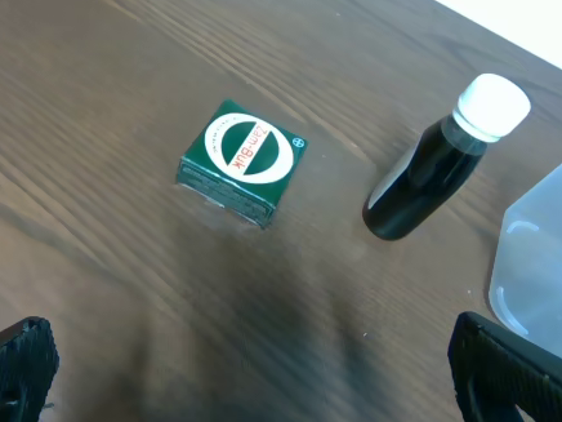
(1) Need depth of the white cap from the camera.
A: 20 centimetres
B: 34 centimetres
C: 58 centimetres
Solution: A
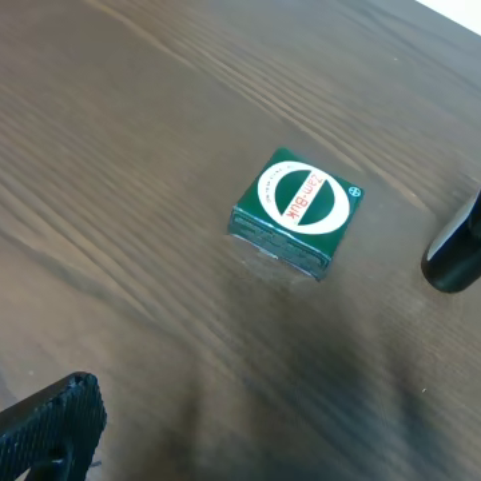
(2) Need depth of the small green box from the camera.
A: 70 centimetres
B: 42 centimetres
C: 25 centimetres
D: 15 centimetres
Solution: C
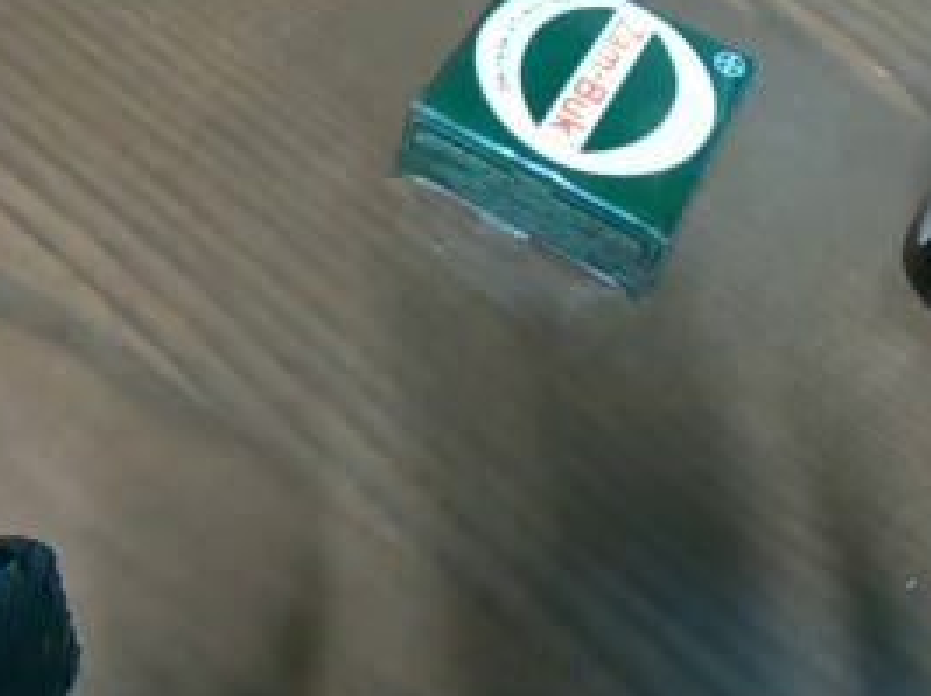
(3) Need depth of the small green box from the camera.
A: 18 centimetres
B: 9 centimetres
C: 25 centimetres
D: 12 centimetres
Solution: C
